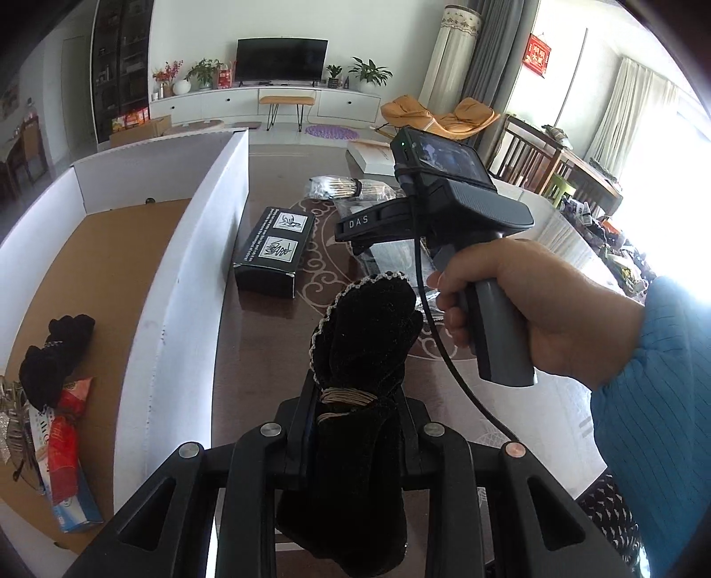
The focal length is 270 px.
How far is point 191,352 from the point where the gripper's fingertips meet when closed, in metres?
0.093

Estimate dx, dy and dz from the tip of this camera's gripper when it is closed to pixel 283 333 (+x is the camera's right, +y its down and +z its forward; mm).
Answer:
(-55, -14, 96)

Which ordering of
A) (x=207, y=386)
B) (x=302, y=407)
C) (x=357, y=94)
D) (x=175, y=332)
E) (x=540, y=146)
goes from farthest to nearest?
(x=357, y=94) > (x=540, y=146) > (x=207, y=386) > (x=175, y=332) > (x=302, y=407)

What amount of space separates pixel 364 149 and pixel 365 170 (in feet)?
0.250

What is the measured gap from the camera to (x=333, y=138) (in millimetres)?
1990

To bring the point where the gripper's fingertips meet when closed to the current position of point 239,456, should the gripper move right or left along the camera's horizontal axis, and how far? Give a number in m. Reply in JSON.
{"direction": "left", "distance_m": 0.030}

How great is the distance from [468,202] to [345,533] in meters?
0.157

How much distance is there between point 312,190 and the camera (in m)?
0.340

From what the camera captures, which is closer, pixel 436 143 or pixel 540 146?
pixel 436 143

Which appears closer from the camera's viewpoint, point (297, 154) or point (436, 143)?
point (436, 143)

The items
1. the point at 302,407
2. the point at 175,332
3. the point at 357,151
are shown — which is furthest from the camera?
the point at 357,151

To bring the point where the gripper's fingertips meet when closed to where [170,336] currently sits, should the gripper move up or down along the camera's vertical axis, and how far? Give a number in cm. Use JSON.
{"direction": "up", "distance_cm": 2.2}

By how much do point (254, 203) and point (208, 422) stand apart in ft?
0.950

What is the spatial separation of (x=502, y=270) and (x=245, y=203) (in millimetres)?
331

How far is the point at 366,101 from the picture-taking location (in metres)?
2.149

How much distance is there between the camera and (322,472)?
0.072 meters

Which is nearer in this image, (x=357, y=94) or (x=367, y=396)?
(x=367, y=396)

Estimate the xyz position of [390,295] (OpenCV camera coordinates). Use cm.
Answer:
(1.6, -0.5, 10.5)

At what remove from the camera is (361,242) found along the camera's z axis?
23.9cm

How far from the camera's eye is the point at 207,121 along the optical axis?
1956 mm

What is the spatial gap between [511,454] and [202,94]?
3.052 meters

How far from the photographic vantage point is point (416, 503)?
0.156 m

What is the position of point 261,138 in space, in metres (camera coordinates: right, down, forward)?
(-0.713, -1.399, 1.851)

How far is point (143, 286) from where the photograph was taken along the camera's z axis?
0.733ft

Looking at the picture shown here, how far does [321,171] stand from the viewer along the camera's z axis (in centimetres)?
43.6

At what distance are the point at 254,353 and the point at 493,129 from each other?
268.6 cm

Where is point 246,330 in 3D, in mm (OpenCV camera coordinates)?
(-87, 18, 222)
